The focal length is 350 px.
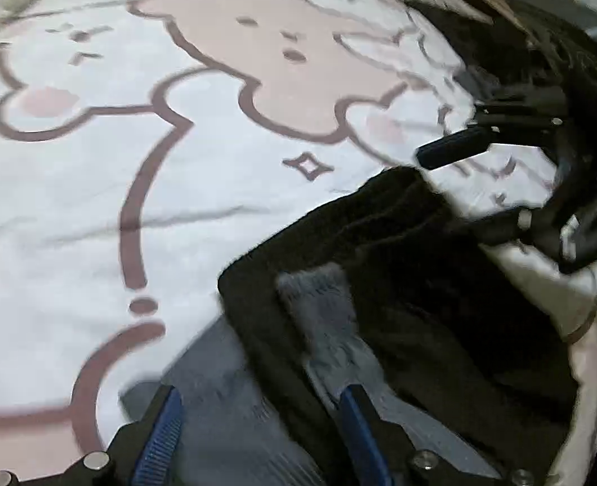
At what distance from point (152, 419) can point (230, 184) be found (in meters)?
0.159

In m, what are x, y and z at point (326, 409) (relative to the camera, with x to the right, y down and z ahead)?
(0.013, 0.069, 0.132)

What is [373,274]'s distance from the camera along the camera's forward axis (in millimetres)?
171

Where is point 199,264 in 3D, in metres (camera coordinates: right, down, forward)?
(-0.054, 0.011, 0.183)

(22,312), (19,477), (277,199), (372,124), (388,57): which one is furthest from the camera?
(388,57)

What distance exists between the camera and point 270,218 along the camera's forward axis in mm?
213

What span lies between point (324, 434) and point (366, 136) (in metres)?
0.245

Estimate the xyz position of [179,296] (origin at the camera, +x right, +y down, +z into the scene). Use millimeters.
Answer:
(-62, 27, 170)

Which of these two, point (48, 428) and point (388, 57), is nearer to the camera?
point (48, 428)

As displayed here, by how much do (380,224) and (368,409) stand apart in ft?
0.355

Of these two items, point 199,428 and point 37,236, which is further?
point 37,236

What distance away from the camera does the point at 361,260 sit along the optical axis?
17.0 cm

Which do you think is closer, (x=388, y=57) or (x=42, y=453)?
(x=42, y=453)

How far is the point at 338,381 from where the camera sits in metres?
0.141

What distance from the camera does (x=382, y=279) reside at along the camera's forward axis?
0.569ft

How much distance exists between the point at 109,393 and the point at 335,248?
13.2 centimetres

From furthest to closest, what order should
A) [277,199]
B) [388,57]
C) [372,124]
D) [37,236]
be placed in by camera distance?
[388,57] > [372,124] > [277,199] > [37,236]

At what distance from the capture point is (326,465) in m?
0.120

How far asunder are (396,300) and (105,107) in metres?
0.244

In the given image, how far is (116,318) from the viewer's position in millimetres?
152

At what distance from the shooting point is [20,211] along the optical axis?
0.525ft

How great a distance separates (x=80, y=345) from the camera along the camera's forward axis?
0.452 ft

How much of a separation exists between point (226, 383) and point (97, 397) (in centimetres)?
6.3
